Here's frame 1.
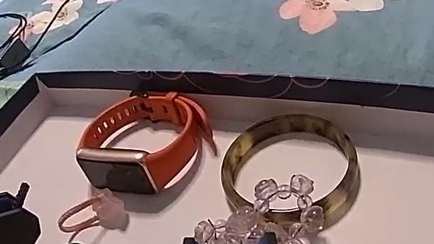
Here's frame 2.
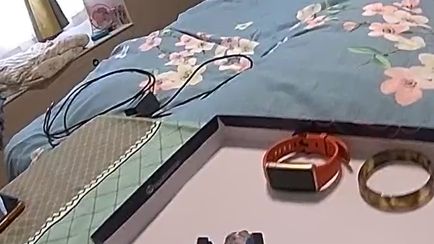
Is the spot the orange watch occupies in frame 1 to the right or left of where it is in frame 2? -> Left.
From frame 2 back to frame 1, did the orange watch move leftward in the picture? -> Yes.
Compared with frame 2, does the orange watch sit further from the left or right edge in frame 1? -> Right.
